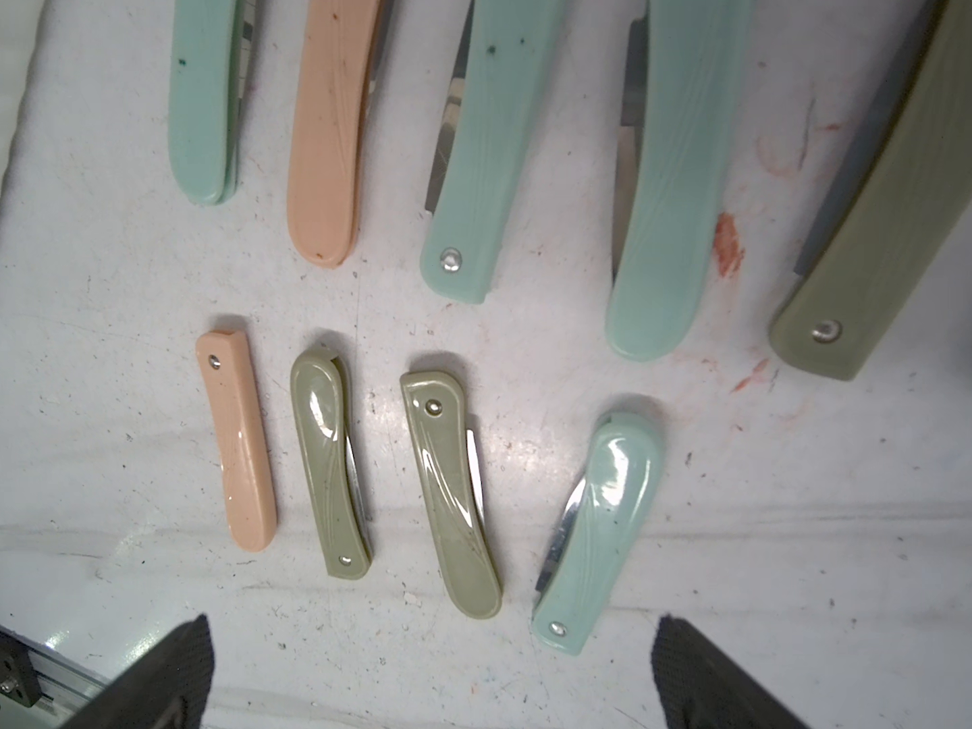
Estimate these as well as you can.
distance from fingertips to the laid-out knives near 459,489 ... 7 cm
